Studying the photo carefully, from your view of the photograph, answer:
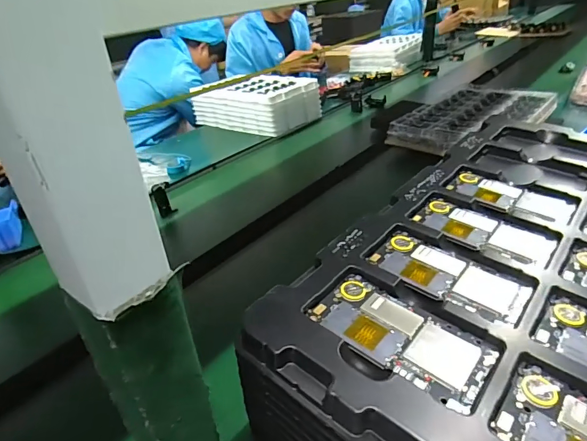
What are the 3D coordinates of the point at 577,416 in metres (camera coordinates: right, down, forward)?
(0.170, 0.117, 0.236)

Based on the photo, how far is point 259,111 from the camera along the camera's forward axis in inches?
49.75

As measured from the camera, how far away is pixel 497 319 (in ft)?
0.99

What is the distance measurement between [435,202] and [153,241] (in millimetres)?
332

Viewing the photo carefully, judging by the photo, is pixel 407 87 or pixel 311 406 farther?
pixel 407 87

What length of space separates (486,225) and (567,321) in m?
0.12

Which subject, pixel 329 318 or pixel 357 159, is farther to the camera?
pixel 357 159

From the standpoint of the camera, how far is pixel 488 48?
2391 millimetres

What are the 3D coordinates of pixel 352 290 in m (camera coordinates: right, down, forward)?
(0.049, 0.058, 0.328)

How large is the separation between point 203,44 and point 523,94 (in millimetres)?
1250

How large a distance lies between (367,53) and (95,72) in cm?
210.5

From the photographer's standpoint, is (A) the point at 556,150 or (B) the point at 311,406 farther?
(A) the point at 556,150

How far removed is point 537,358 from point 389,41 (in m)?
2.07

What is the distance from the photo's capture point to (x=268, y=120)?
124.5 cm

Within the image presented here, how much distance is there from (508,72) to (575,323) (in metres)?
1.83

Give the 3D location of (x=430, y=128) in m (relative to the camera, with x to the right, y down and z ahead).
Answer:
(0.352, -0.236, 1.021)

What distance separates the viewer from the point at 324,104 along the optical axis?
1485mm

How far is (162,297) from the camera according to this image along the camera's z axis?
0.655 ft

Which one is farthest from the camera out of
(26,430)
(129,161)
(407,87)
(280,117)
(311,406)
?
(407,87)

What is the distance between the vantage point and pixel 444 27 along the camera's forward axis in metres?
2.36

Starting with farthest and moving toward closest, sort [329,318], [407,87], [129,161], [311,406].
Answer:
[407,87] > [329,318] > [311,406] > [129,161]

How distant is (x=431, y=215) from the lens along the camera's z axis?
0.41 m

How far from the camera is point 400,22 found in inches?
102.31
